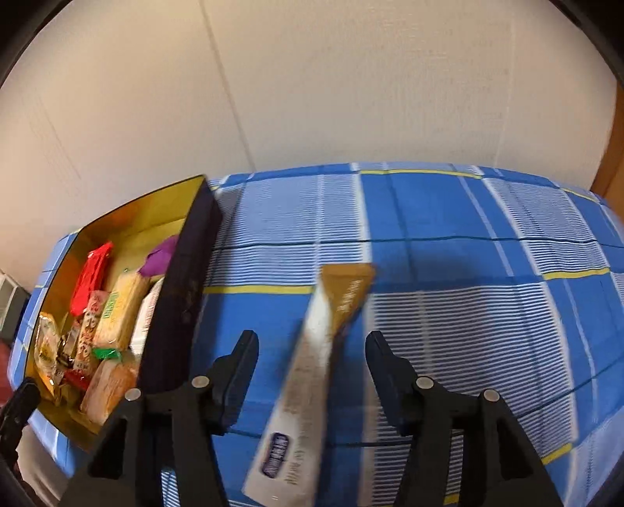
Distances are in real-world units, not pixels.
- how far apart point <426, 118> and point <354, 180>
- About 14.9cm, straight-line.
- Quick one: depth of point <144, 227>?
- It's 27.7cm away.
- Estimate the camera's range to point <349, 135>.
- About 28.6cm.
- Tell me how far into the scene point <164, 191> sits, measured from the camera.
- About 23.5cm from the camera.
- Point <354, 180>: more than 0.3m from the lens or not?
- No
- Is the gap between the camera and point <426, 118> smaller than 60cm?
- Yes
